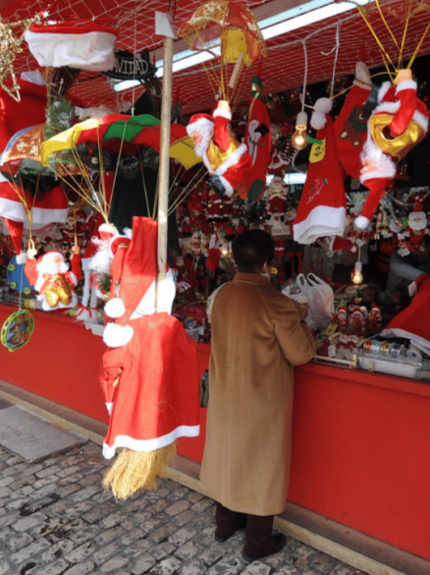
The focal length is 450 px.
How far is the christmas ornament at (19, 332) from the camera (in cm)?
377.5
